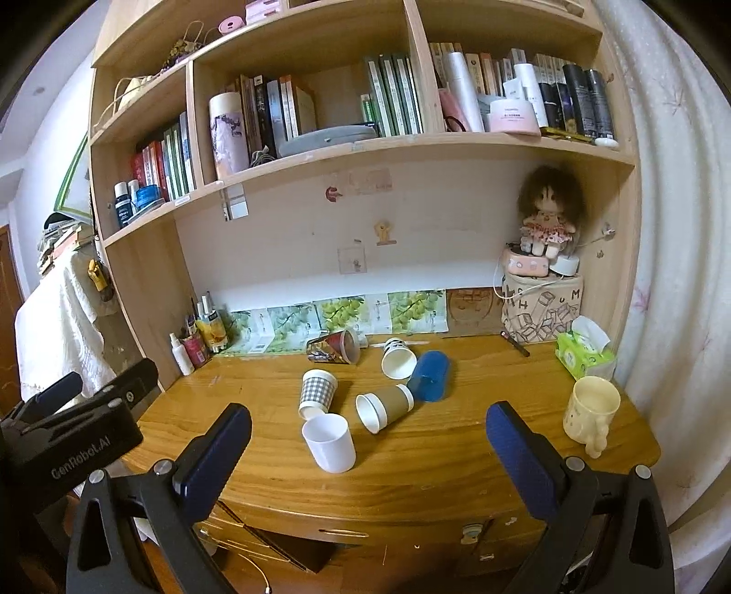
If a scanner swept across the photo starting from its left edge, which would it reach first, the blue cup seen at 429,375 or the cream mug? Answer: The blue cup.
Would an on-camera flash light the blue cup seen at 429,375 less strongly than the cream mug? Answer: Yes.
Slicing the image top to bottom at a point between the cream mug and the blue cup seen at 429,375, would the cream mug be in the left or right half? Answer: Right.
